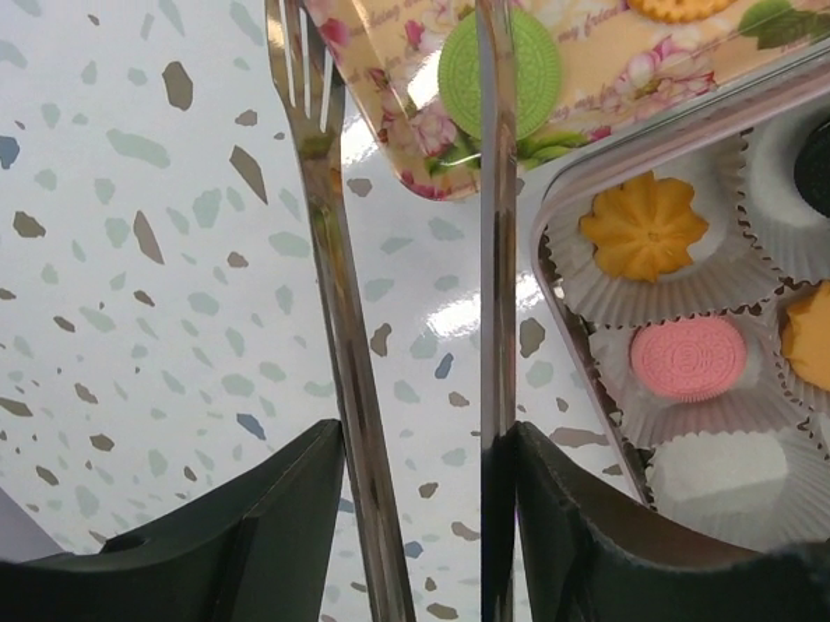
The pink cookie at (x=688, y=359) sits 12.9 cm from the gripper's fingertips.
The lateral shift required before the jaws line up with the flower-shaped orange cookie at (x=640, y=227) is 7.6 cm to the right.
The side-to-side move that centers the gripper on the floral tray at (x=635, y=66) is 7.2 cm to the right.
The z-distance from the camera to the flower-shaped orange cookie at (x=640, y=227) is 19.8 cm.
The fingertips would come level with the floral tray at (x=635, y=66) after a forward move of 11.6 cm.
